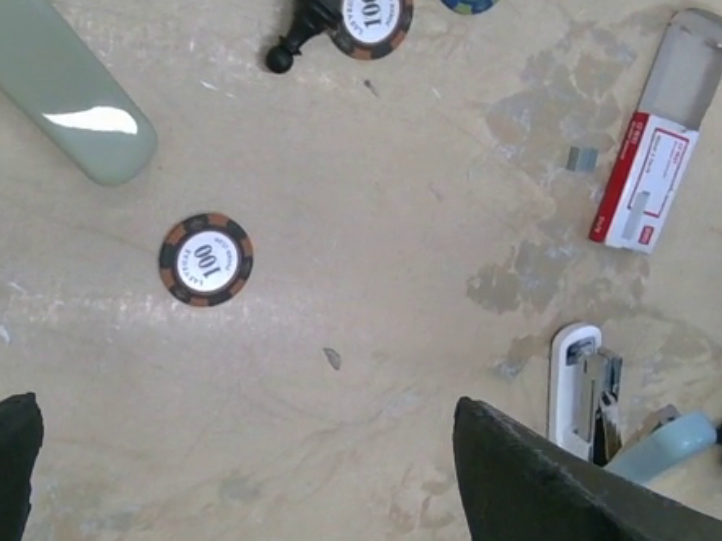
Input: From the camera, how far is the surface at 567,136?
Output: 0.361 metres
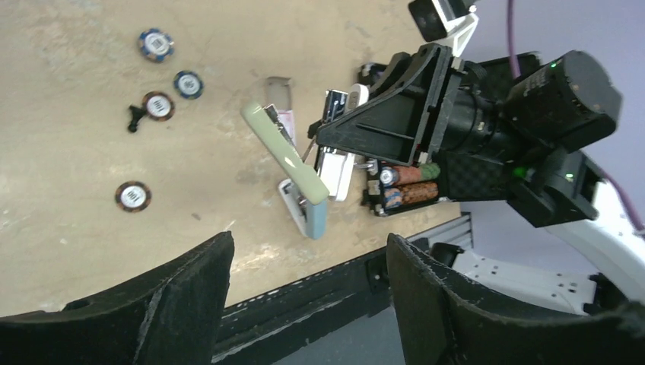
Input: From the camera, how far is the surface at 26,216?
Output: 0.347 metres
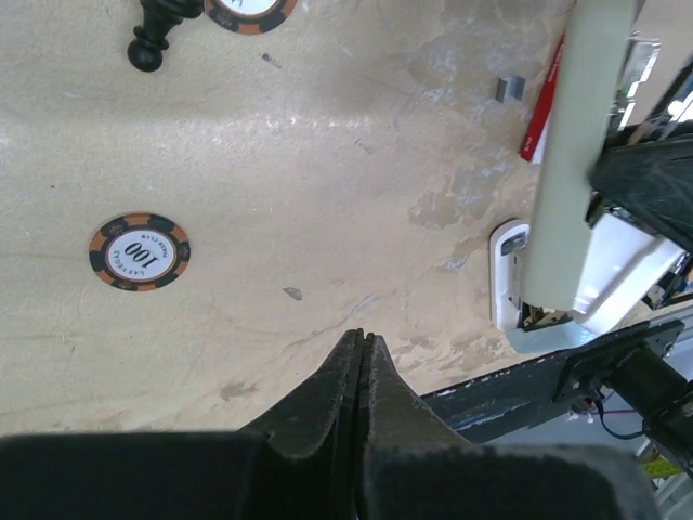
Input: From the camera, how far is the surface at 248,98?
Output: 0.193 metres
